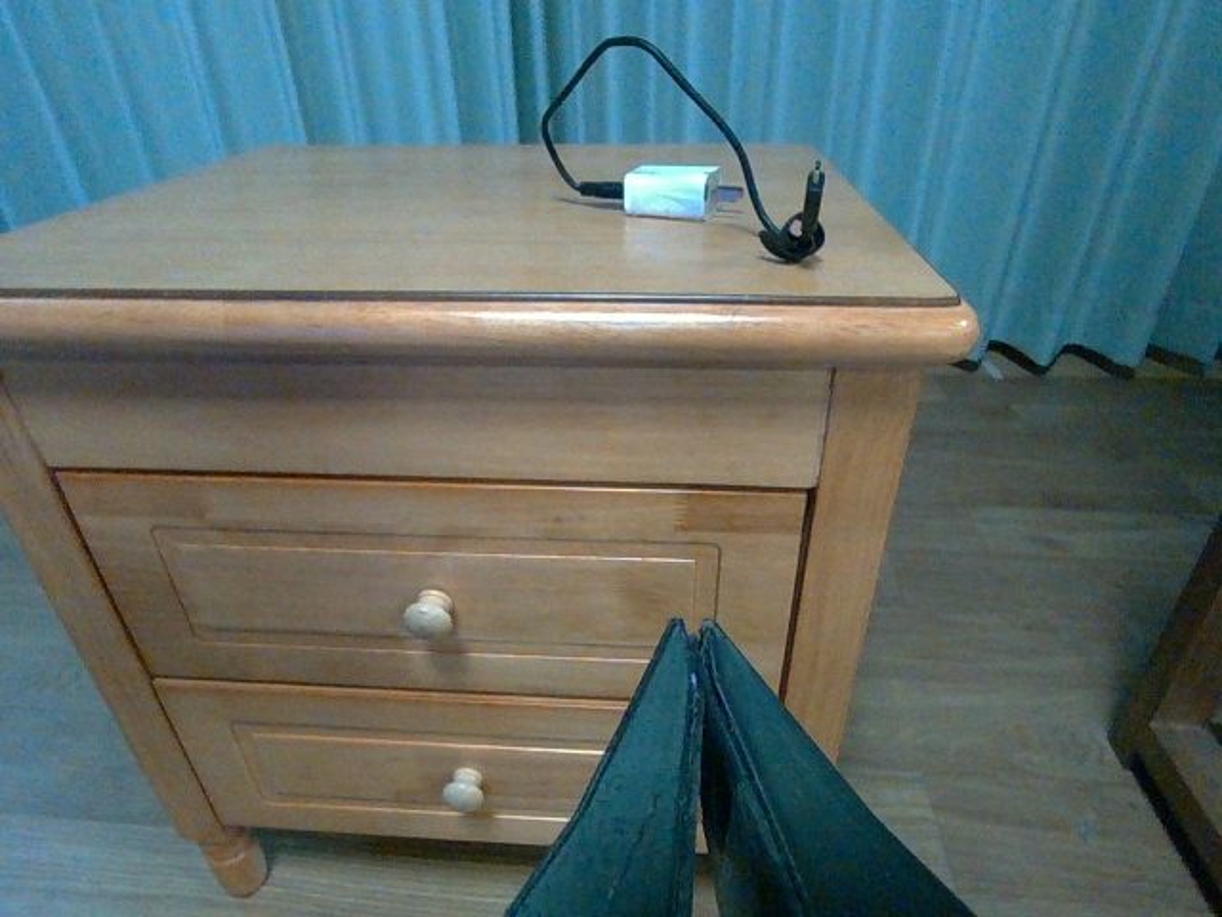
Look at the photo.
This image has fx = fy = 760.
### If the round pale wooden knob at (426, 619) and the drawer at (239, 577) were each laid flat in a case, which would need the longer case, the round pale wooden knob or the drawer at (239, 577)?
the drawer

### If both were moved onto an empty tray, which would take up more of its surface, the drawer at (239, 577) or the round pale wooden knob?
the drawer

